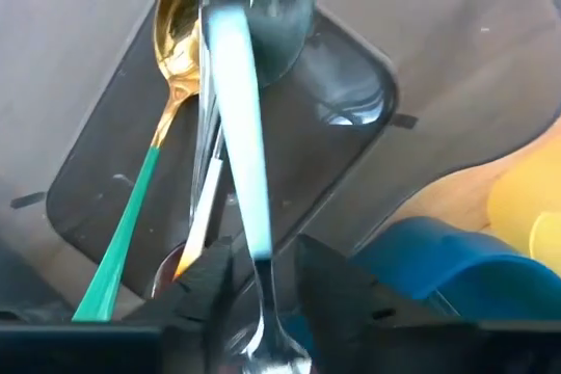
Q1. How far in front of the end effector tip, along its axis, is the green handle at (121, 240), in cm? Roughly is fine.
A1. 3 cm

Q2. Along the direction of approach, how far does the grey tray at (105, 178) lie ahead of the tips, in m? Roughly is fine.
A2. 0.08 m

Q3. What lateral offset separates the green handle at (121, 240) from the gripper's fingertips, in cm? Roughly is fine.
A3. 6 cm left

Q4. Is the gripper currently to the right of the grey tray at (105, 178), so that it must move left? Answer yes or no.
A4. yes

